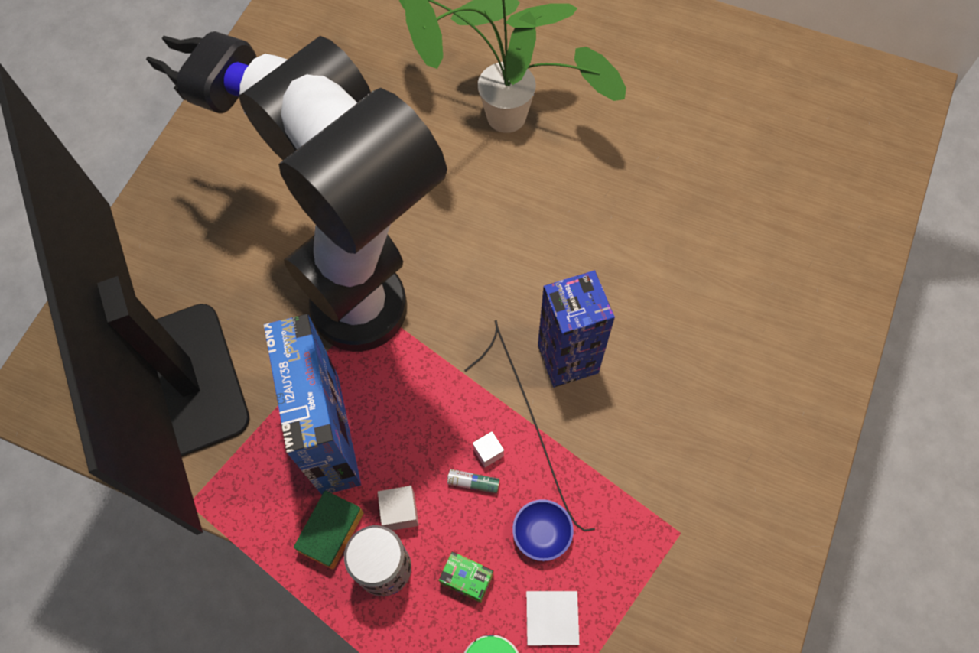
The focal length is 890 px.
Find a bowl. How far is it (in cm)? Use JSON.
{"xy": [542, 530], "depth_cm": 121.1}
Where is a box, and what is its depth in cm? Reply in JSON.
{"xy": [311, 405], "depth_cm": 105.2}
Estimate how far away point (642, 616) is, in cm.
117.0
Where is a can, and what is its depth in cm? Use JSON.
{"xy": [378, 560], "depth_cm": 109.4}
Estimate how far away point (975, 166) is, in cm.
239.5
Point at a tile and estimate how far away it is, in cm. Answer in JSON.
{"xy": [552, 618], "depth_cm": 116.1}
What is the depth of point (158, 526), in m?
2.041
